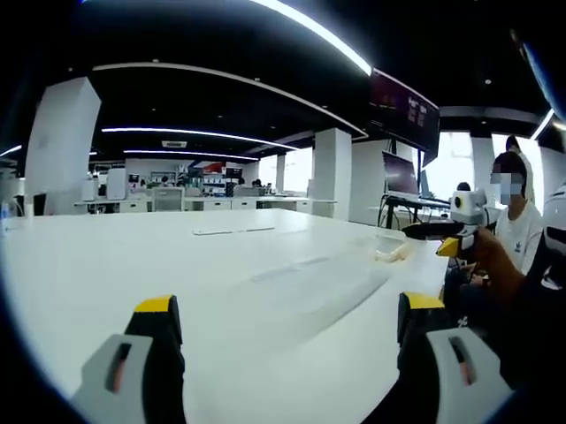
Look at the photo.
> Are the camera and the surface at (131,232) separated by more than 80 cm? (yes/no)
no
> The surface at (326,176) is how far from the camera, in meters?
4.505 m
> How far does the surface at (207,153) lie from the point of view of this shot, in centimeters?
569.6 cm
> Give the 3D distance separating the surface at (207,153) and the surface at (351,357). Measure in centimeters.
656.4 cm
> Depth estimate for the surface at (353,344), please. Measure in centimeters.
13.8 cm
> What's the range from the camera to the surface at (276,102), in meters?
3.306 m
